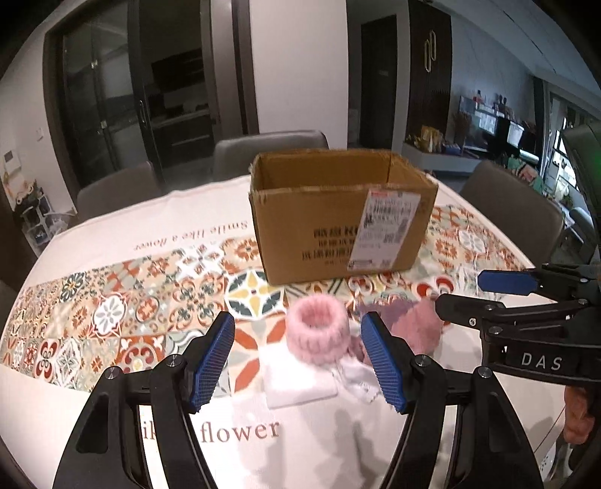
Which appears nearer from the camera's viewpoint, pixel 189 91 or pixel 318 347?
pixel 318 347

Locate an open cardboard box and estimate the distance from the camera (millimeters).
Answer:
(338,222), 266 millimeters

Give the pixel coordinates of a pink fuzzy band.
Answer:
(317, 331)

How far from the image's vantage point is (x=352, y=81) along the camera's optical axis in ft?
8.920

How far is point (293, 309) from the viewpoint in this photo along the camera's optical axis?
0.246 metres

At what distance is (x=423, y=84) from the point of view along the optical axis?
1752 mm

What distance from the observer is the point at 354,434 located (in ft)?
0.592

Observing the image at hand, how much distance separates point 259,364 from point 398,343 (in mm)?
204

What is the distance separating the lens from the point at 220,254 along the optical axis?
0.396 m

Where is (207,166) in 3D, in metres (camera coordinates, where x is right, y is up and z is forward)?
(-1.192, 1.184, 2.742)

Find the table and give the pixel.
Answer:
(94,233)

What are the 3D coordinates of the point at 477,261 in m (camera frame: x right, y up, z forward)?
(0.351, -0.010, 0.350)

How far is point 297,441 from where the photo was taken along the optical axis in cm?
17.9

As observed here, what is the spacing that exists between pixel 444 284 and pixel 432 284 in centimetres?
2.3

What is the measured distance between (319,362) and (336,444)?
0.095 m

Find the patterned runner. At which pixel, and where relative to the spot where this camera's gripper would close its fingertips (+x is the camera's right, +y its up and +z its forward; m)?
(113, 312), offset (-0.319, -0.064, 0.166)

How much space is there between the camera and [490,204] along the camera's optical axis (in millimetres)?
482

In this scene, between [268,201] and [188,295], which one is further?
[188,295]

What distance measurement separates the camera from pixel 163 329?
28.1 cm

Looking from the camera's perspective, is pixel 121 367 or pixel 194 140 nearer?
pixel 121 367

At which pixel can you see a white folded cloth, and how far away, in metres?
[297, 380], 0.230 metres

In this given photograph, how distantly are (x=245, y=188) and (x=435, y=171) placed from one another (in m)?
2.405
